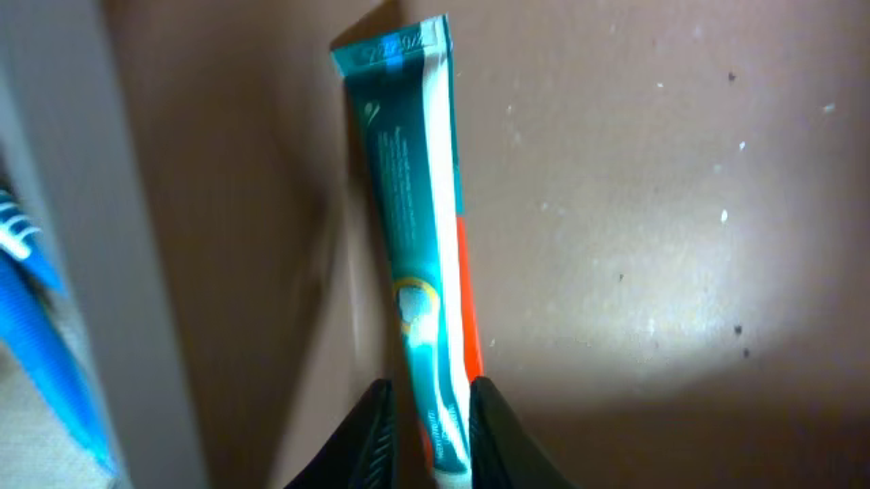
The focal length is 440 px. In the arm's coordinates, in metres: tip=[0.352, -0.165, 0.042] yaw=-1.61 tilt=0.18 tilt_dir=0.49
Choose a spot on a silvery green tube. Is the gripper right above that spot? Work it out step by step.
Silvery green tube: pixel (394, 67)
Going straight down, the gripper lands at: (448, 307)
Error right in the picture ≈ -0.007 m
Error up in the picture ≈ 0.068 m
Picture right, in the arm's axes = (cos(yaw), sin(yaw)) = (cos(-1.61), sin(-1.61)) = (-0.039, -0.999)
Picture up, in the arm's axes = (-sin(yaw), cos(yaw)) = (0.999, -0.039)
Move = error right * picture right + error up * picture up = -0.007 * (-0.039, -0.999) + 0.068 * (0.999, -0.039) = (0.068, 0.004) m
New position = tip + move = (0.352, -0.165) + (0.068, 0.004) = (0.420, -0.161) m
Length of the move = sqrt(0.068^2 + 0.004^2) = 0.068 m
Lined up (within 0.02 m)? 0.068 >= 0.02, so no
